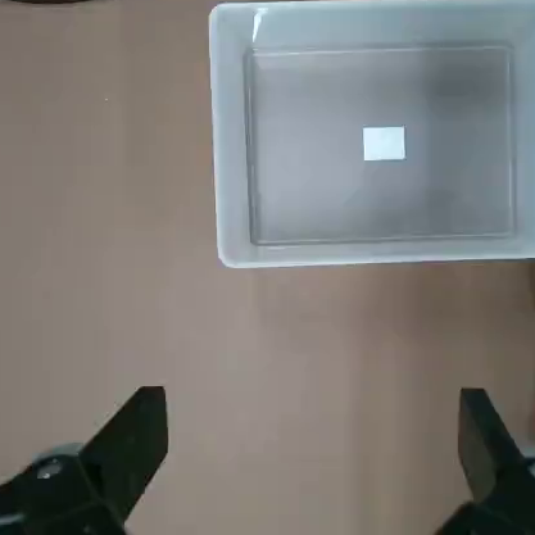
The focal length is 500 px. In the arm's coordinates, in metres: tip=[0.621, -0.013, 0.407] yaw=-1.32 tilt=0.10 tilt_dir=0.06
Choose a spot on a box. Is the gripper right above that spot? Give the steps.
Box: at (384, 131)
Spot straight below the gripper: (334, 268)
Gap right in the picture ≈ 0.057 m
Gap up in the picture ≈ 0.154 m
Picture right, in the arm's axes = (cos(yaw), sin(yaw)) = (cos(-1.32), sin(-1.32)) = (0.248, -0.969)
Picture up, in the arm's axes = (-sin(yaw), cos(yaw)) = (0.969, 0.248)
Move = gap right * picture right + gap up * picture up = 0.057 * (0.248, -0.969) + 0.154 * (0.969, 0.248) = (0.163, -0.017) m
Goal = tip + move = (0.621, -0.013) + (0.163, -0.017) = (0.784, -0.030) m
Distance to move = sqrt(0.163^2 + (-0.017)^2) = 0.164 m
Lined up (within 0.02 m)? 0.164 >= 0.02, so no
